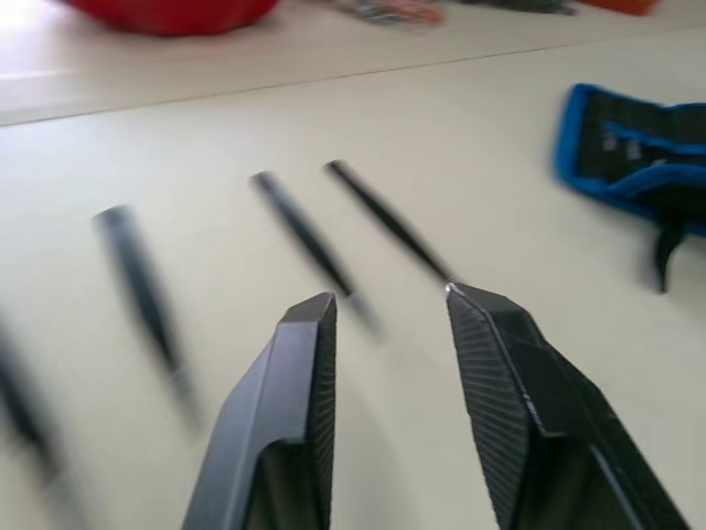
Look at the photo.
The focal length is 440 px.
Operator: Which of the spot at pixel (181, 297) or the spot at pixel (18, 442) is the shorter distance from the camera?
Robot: spot at pixel (18, 442)
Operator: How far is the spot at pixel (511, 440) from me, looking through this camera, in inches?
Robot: 2.5
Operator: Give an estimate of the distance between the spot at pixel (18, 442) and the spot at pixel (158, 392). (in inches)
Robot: 1.5
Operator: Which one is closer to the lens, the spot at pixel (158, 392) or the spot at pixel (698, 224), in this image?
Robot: spot at pixel (158, 392)
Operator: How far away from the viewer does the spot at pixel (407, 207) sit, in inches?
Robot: 8.8
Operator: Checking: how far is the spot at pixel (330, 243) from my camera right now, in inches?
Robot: 7.8
